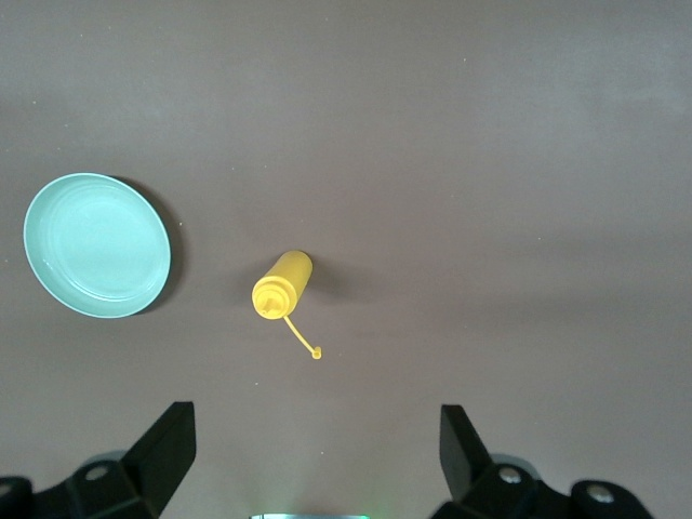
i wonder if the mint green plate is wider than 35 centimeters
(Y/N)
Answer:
N
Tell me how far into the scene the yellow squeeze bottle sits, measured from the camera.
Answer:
around 42.8 centimeters
